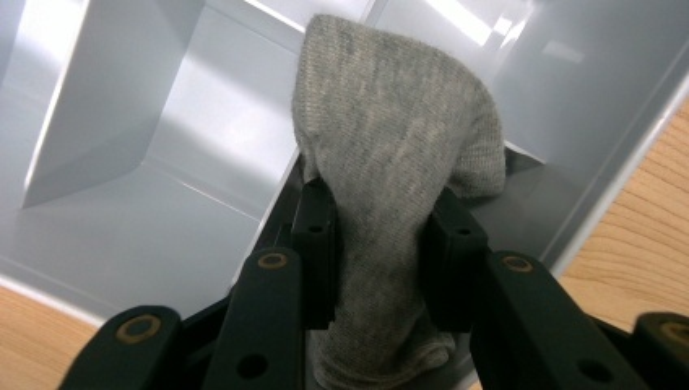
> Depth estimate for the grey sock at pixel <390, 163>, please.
Close to 8.1 cm.
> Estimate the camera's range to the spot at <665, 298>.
16.0 cm from the camera.
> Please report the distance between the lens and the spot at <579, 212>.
The camera is 7.5 cm from the spot at <579, 212>.
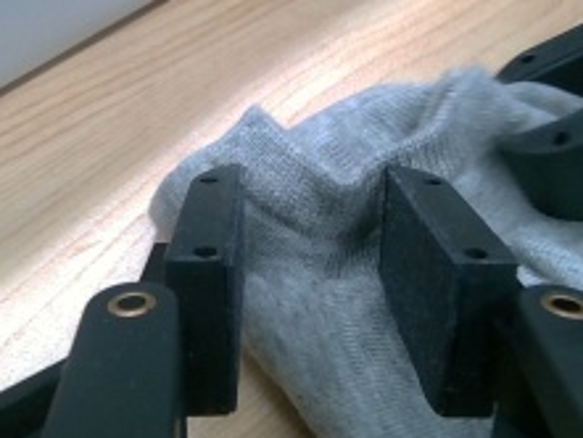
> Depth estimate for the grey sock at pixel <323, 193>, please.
Close to 10.0 cm.
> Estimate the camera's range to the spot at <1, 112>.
13.6 cm from the camera.
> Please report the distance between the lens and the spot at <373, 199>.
The camera is 10.3 cm from the spot at <373, 199>.
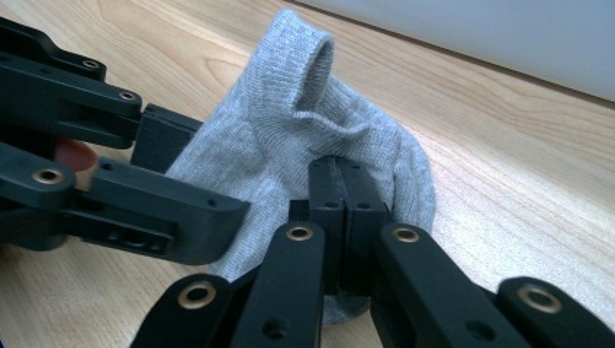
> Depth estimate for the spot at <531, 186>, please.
Close to 11.1 cm.
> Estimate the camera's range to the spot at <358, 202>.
7.4 cm from the camera.
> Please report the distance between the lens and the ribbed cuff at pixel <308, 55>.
The camera is 8.2 cm from the ribbed cuff at pixel <308, 55>.
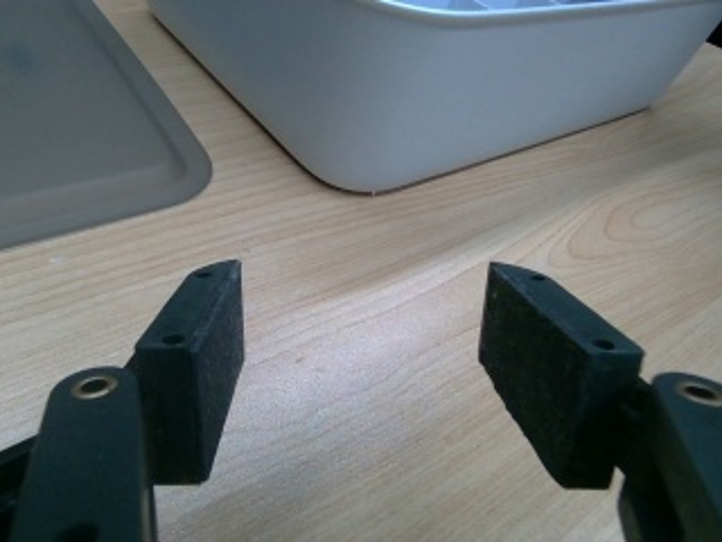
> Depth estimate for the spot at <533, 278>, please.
Close to 9.4 cm.
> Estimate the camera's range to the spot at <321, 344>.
15.5 cm from the camera.
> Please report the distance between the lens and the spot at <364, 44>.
The camera is 16.3 cm from the spot at <364, 44>.
